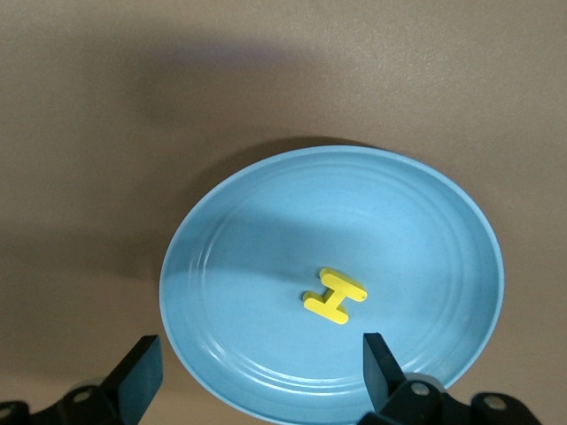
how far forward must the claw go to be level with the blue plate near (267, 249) ~0.045 m.
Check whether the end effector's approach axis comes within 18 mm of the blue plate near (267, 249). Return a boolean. False
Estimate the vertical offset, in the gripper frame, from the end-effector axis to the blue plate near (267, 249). Up by 0.034 m.
